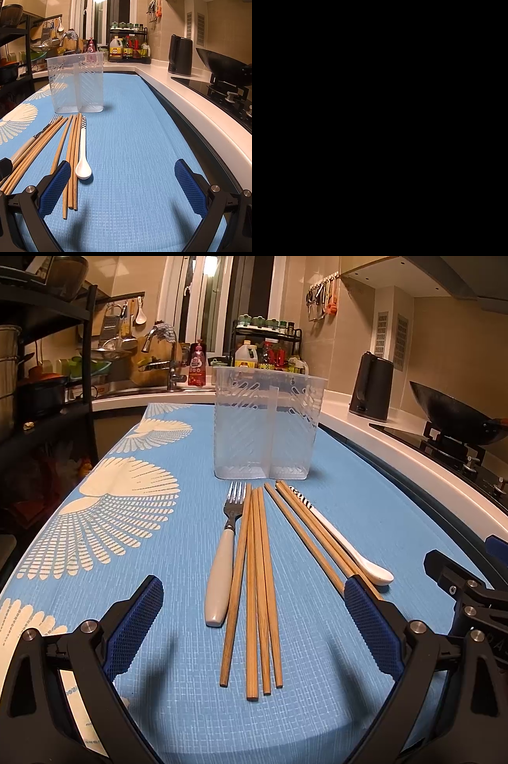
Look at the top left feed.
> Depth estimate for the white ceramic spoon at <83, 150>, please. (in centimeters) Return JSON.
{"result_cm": 20.6}
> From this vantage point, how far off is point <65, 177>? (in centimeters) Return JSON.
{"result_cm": 9.5}
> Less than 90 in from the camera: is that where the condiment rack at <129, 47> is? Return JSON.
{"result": true}
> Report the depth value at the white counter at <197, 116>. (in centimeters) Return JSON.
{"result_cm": 25.1}
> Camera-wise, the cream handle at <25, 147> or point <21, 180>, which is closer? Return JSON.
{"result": "point <21, 180>"}
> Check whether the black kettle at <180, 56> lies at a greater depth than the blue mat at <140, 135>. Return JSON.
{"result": true}
